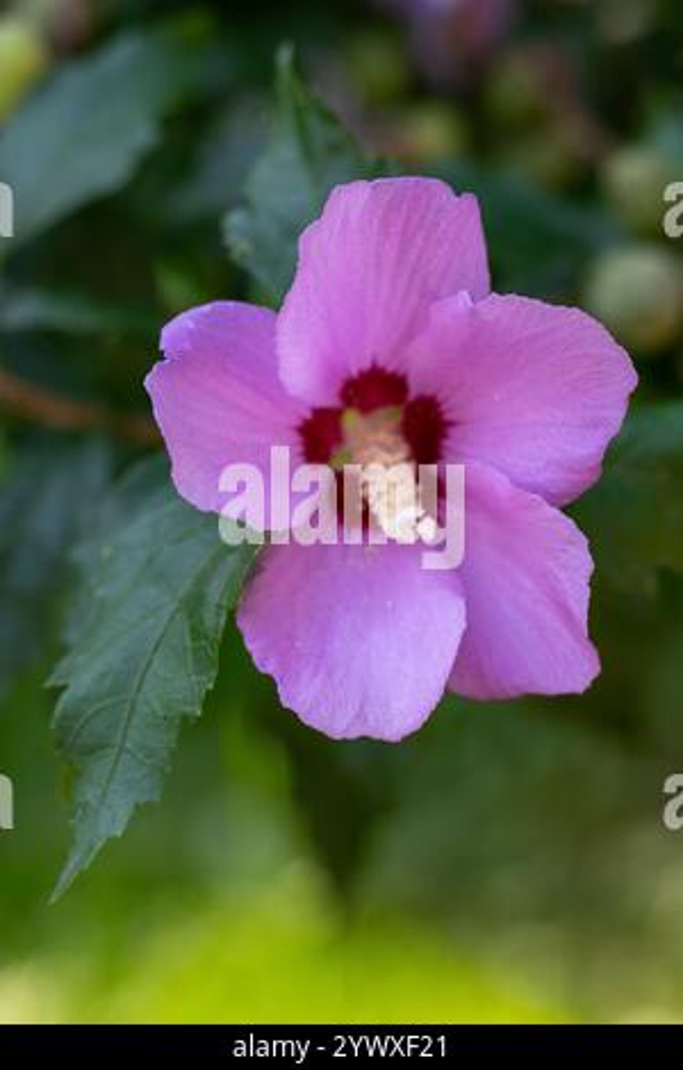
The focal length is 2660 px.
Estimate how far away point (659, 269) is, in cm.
52.4
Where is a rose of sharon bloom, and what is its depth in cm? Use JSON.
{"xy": [449, 406], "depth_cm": 41.8}
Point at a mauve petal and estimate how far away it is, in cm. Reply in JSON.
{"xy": [522, 595], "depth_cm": 40.7}
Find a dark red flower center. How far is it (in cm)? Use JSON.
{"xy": [374, 401], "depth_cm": 42.4}
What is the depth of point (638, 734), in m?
0.603
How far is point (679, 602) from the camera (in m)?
0.597
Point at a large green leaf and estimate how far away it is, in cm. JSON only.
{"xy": [140, 659], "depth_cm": 41.0}
